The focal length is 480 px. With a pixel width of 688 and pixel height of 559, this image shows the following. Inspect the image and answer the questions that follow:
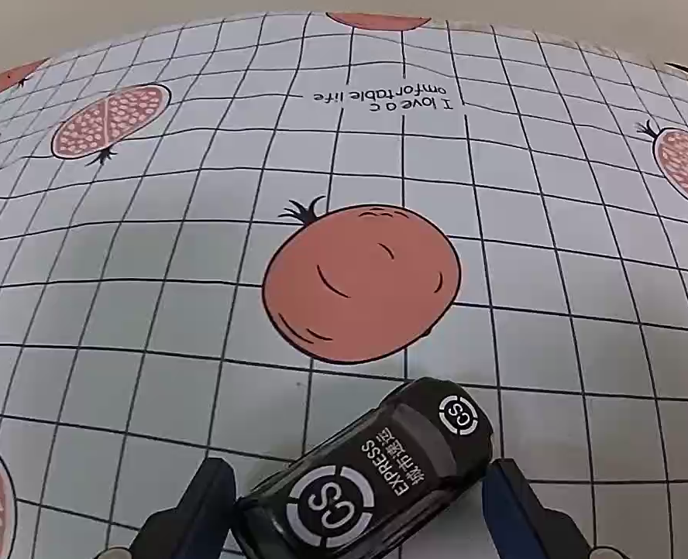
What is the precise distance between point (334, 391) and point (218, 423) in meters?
0.037

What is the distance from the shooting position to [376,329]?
15.4cm

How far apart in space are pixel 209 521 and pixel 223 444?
52 mm

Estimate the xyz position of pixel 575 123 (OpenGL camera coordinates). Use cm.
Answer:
(11.8, 8.5, -21.8)

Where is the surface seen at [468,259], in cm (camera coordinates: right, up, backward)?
(4.5, 0.8, -16.9)

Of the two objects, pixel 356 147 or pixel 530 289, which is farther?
pixel 356 147

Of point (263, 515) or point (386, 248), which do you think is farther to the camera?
point (386, 248)

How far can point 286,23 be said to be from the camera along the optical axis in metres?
0.277

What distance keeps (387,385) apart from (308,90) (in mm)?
165

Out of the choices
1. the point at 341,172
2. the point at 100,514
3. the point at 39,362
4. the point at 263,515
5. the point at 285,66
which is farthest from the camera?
the point at 285,66

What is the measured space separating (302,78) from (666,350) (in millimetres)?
218

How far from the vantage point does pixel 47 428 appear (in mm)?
138

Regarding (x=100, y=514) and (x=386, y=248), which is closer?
(x=100, y=514)

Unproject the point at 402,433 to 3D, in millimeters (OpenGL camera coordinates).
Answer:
(13, -34, -100)

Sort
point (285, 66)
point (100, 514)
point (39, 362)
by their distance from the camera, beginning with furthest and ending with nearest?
point (285, 66) → point (39, 362) → point (100, 514)

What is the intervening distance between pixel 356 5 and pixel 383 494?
0.328 meters

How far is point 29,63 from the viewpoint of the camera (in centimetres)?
31.5

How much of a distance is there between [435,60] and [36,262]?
0.762ft

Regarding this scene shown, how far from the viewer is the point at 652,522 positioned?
11.0 centimetres

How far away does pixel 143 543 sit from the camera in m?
0.068

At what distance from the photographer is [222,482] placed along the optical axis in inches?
3.78

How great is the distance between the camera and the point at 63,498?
12.4 centimetres

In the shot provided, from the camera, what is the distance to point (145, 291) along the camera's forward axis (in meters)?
0.168
